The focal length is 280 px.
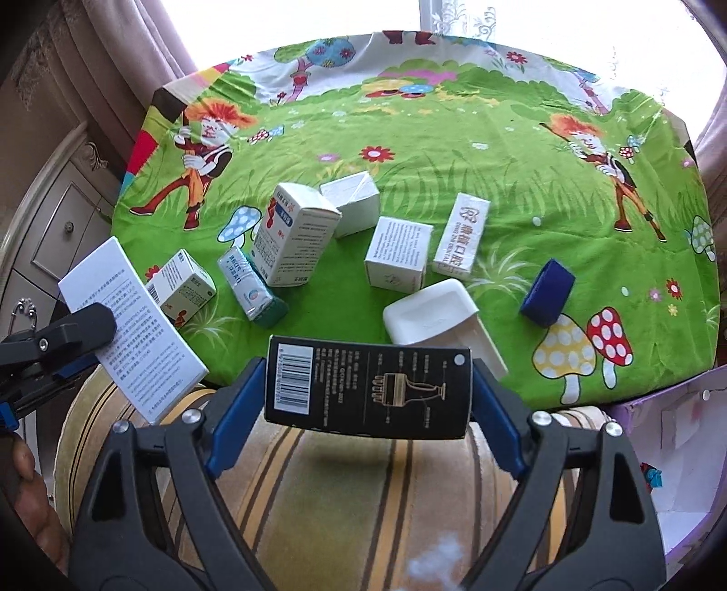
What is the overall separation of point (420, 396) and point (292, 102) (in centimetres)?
49.8

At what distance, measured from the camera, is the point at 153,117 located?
269mm

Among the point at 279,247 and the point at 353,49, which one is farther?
the point at 353,49

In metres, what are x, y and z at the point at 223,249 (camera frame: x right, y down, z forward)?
(-0.148, -0.034, 0.258)

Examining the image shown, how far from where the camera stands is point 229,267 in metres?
0.211

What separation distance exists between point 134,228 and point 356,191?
0.941ft

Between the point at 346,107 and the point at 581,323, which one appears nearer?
the point at 581,323

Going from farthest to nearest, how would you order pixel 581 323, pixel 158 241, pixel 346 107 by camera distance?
pixel 346 107, pixel 158 241, pixel 581 323

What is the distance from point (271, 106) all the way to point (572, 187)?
486mm

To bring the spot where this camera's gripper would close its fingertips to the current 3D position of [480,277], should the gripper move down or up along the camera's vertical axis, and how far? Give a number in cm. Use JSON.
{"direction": "up", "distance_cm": 4.1}

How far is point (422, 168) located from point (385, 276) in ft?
0.490

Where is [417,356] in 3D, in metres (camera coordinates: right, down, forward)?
(0.018, 0.027, 0.097)

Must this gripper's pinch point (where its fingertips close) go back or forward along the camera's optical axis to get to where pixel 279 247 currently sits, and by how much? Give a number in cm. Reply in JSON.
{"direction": "forward", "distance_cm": 5.8}

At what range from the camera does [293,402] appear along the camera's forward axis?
0.314ft

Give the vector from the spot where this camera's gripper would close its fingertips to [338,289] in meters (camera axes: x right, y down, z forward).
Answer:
(-0.025, -0.031, 0.096)

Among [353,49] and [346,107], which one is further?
[353,49]

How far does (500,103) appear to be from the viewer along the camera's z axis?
1.117ft

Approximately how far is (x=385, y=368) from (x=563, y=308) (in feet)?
0.526

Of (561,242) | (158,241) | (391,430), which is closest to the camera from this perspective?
(391,430)

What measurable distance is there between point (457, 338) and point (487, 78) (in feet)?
1.549

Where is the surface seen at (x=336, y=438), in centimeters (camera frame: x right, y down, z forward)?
(-1.8, 8.9, 14.2)

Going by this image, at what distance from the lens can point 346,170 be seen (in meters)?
0.289

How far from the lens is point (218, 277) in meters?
0.247

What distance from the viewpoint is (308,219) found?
182mm

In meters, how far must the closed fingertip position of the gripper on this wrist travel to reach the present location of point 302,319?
0.103

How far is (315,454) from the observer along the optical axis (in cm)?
13.1

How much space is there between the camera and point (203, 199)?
310 millimetres
